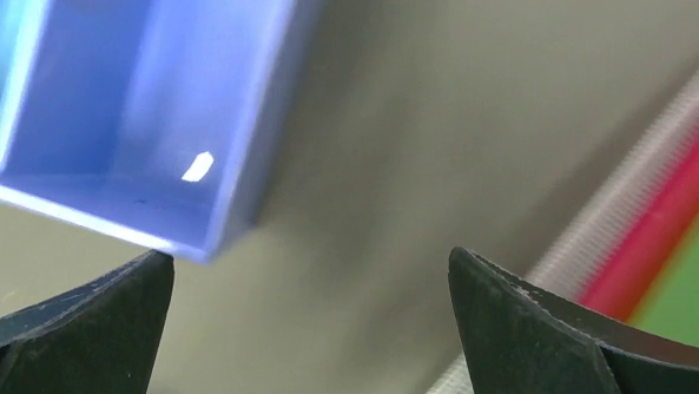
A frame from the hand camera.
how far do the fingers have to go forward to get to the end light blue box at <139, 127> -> 78 mm
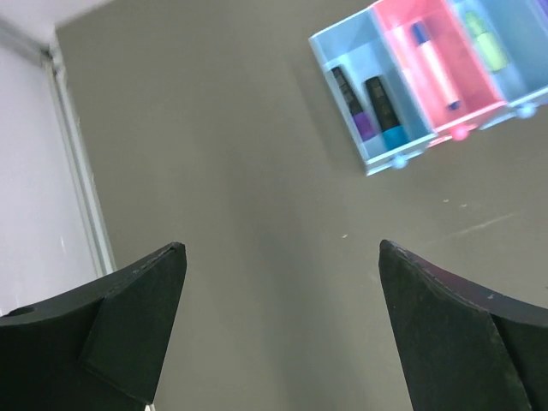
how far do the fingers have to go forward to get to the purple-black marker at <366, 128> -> 261 mm
